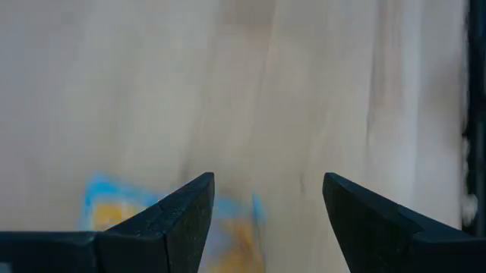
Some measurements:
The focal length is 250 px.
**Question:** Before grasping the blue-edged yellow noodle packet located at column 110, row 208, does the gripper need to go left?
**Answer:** Yes.

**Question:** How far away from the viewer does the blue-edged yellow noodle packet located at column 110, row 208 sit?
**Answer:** Close to 17.2 cm.

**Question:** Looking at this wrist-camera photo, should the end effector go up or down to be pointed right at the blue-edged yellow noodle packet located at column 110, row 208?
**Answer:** Move the hand down.

